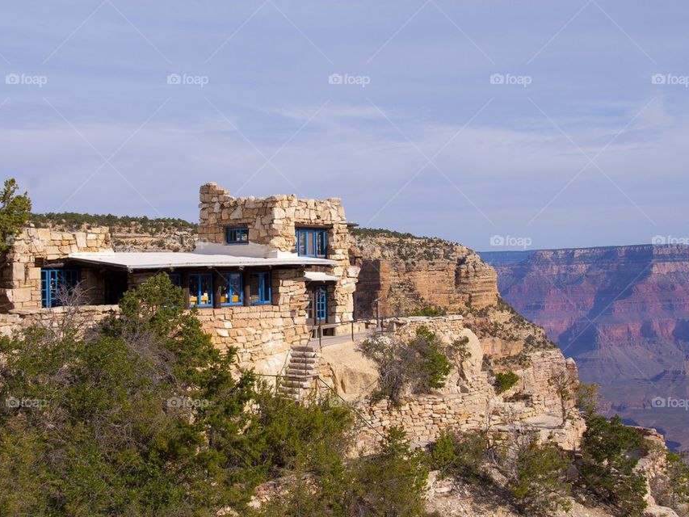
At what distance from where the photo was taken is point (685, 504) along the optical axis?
2850 centimetres

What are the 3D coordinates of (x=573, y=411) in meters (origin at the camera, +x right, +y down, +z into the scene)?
(8.19, 5.46, 27.99)

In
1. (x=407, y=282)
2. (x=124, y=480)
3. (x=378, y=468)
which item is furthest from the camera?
(x=407, y=282)

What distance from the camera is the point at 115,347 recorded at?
17477mm

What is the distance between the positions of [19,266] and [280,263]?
6.99 meters

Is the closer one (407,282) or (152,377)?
(152,377)

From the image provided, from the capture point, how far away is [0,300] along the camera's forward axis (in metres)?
20.2

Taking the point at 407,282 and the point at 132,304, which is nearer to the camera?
the point at 132,304

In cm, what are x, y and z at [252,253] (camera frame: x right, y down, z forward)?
(-299, -17, 2527)

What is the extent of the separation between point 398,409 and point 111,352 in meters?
9.18

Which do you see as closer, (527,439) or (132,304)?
(132,304)

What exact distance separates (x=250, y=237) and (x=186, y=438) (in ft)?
33.9

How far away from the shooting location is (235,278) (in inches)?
877

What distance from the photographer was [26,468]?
48.0 feet

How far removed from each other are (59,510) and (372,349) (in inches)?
436

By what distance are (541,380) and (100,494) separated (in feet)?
149

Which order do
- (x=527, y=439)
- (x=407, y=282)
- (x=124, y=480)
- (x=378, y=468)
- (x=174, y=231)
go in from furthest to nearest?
(x=407, y=282) > (x=174, y=231) > (x=527, y=439) > (x=378, y=468) > (x=124, y=480)

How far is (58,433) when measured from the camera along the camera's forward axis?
15888 mm

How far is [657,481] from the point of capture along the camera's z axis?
93.1ft

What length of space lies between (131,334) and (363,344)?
782 cm

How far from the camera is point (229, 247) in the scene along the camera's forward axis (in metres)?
26.0

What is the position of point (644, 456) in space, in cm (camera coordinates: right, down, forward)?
(1128, 747, 2957)

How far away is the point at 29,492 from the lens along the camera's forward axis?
1436cm
